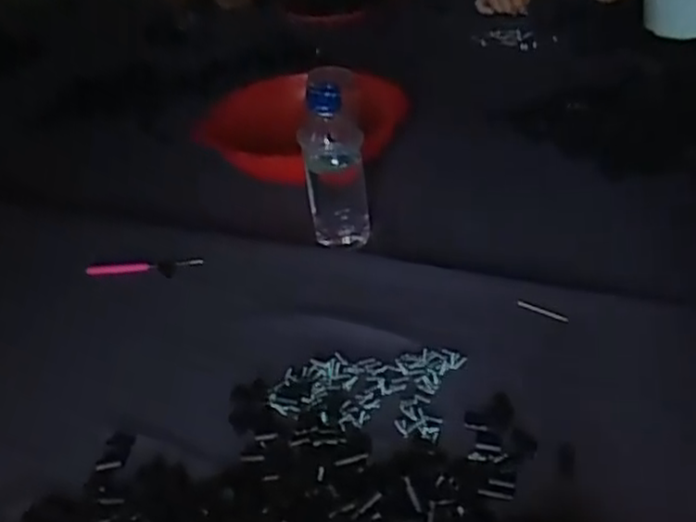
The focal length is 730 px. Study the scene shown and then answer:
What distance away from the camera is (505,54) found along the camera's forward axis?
1.22 meters

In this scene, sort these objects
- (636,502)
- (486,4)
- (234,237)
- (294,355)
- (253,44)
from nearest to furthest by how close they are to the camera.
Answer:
1. (636,502)
2. (294,355)
3. (234,237)
4. (486,4)
5. (253,44)

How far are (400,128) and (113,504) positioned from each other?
54.0cm

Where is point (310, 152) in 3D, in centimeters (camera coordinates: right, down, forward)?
(-3.6, -10.5, 70.5)

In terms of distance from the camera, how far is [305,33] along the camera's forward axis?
4.199ft

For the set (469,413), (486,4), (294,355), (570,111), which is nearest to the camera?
(469,413)

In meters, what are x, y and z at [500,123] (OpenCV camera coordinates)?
(0.202, -0.181, 0.956)

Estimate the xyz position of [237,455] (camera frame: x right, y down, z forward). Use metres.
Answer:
(-0.079, 0.140, 0.525)

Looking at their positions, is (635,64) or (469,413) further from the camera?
(635,64)

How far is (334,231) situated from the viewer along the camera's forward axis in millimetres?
786

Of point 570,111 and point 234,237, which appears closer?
point 234,237

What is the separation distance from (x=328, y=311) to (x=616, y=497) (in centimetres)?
28.4

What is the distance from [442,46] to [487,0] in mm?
152

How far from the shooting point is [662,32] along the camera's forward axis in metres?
1.14

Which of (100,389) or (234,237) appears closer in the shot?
(100,389)

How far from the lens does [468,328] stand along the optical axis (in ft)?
2.02

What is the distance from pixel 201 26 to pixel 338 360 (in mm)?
1187

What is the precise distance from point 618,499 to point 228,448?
27.3 cm

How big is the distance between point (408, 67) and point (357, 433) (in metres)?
0.87

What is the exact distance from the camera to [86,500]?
51.1 centimetres

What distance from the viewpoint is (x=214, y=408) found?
567 millimetres

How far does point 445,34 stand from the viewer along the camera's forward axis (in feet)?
4.11

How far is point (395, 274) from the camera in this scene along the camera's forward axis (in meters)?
0.67
